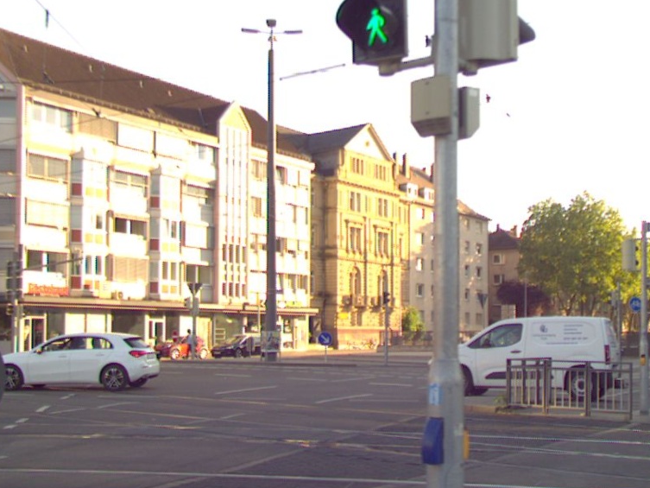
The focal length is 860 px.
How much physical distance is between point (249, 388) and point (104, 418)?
8571 millimetres

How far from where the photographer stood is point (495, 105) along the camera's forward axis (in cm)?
376

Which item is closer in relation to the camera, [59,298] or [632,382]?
[632,382]

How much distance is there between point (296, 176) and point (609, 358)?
59.0 m

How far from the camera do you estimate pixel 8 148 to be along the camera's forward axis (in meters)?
53.7

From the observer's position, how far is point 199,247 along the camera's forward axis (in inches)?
2597

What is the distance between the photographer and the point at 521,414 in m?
15.6

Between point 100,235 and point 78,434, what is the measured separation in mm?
47239

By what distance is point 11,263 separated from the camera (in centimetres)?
5045

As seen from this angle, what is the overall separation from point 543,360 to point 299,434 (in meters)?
7.77

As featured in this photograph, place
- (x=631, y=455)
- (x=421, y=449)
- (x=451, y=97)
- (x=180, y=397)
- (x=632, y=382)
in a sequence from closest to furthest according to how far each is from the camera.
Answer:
1. (x=451, y=97)
2. (x=631, y=455)
3. (x=421, y=449)
4. (x=632, y=382)
5. (x=180, y=397)

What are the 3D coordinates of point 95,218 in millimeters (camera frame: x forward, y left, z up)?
(58075, 15341, 1592)

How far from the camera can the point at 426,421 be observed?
14740mm

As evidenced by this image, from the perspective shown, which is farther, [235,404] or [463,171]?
[235,404]

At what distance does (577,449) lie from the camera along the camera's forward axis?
1107 cm

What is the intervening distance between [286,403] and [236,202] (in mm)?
51649

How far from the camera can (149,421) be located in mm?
14374

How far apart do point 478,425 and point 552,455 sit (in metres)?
3.72

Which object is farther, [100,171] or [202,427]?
[100,171]

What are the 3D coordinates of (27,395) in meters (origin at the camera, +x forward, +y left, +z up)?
(21.06, 7.31, -3.60)

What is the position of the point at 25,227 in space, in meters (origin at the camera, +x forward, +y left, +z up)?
(54.23, 18.65, 0.92)

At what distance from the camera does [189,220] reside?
215 feet

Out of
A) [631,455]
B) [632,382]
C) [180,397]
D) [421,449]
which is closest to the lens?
[631,455]
